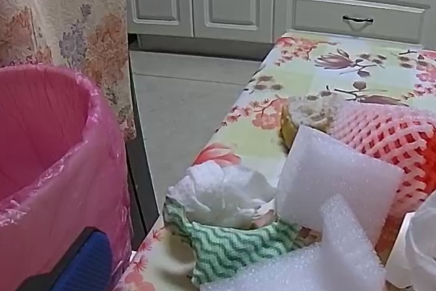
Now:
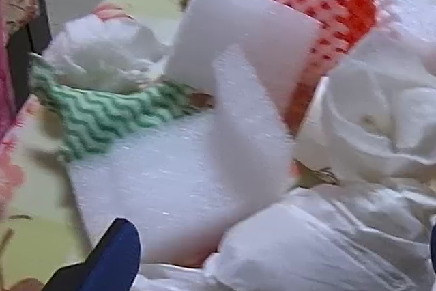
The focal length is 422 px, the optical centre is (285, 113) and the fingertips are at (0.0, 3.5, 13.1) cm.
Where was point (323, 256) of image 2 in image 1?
out of view
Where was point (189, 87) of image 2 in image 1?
[298, 224]
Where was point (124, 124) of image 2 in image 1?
[248, 255]
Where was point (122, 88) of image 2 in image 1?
[241, 223]
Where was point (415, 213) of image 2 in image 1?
out of view
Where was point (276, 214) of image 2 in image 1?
out of view
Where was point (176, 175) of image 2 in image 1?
out of view
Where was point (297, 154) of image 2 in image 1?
[387, 276]
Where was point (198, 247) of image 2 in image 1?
out of view
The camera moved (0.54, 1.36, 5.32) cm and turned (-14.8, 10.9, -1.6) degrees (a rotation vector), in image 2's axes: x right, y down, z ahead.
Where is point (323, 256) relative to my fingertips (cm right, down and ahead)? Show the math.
Same point in image 1: out of view, so can't triangulate
Depth ≈ 12.7 cm
Right of the camera ≈ 1.2 cm
Down from the camera ≈ 4.5 cm
From the fingertips = (right, down, depth) − fingertips = (1.2, 4.5, 12.7) − (0.0, 3.5, 13.1) = (1.2, 1.0, -0.4) cm
Would the fingertips close on that exact spot? yes
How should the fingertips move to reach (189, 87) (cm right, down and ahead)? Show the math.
Same point in image 1: (298, 224)
Lens distortion: too large to triangulate
Depth ≈ 19.5 cm
Right of the camera = (x − centre x) × depth ÷ focal length = (189 − 285) × 19.5 ÷ 422 = -4.4 cm
Down from the camera = (y − centre y) × depth ÷ focal length = (87 − 113) × 19.5 ÷ 422 = -1.2 cm
From the fingertips = (right, down, depth) − fingertips = (-4.4, -1.2, 19.5) − (0.0, 3.5, 13.1) = (-4.4, -4.7, 6.4) cm
Would the fingertips close on that exact spot? no
